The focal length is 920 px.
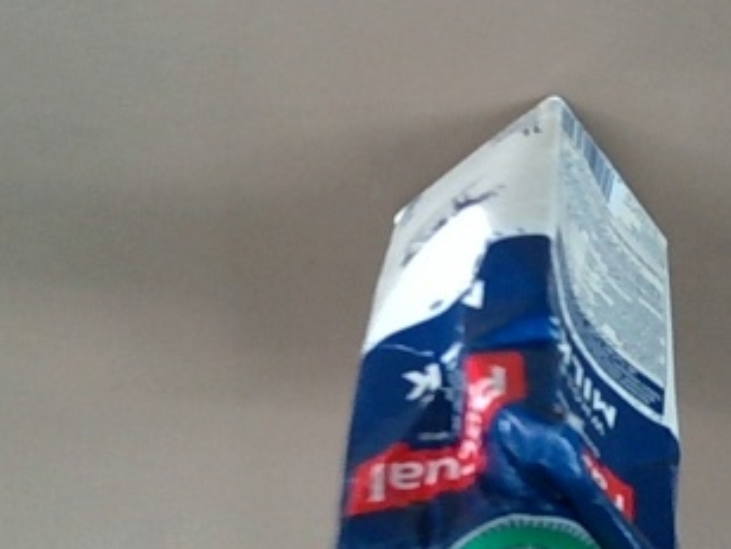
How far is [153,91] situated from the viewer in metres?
0.336

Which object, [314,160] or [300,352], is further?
[300,352]

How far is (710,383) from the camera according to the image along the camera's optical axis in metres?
0.345

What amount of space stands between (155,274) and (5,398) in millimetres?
100

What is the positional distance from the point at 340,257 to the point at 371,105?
2.37 inches

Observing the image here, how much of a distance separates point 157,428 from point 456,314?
23.7 centimetres

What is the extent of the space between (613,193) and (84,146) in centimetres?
19.3

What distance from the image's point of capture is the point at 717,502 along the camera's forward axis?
1.207ft

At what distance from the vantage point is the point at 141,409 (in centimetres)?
40.2

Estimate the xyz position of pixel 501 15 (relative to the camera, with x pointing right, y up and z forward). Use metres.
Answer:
(0.045, 0.084, 0.301)

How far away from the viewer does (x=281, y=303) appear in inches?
14.36

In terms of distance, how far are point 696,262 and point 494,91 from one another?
3.78 inches

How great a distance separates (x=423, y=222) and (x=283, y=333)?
0.110m

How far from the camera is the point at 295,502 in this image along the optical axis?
0.409 metres

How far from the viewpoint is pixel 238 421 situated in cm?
39.5

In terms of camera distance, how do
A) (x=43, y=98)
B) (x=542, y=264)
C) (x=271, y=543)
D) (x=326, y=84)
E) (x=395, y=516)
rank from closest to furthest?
(x=395, y=516) < (x=542, y=264) < (x=326, y=84) < (x=43, y=98) < (x=271, y=543)

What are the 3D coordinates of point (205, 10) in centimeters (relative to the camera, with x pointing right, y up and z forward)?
(-5.3, 8.8, 32.0)

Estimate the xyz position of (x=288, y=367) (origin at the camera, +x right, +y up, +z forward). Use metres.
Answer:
(-0.031, -0.038, 0.378)

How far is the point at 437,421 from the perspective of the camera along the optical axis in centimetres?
17.9

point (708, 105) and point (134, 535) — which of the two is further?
point (134, 535)

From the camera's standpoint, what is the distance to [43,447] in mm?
421

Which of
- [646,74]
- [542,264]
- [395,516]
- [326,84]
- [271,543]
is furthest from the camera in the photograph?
[271,543]

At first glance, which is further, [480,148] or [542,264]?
[480,148]
